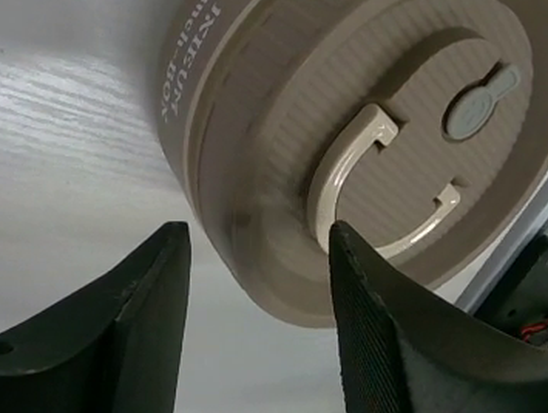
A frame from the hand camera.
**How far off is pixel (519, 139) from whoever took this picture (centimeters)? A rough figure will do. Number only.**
19

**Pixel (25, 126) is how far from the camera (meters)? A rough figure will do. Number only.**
0.17

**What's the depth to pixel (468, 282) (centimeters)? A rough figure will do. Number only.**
35

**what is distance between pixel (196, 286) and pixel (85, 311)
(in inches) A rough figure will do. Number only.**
6

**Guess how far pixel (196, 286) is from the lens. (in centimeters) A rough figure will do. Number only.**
25

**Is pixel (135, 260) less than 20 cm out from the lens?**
Yes

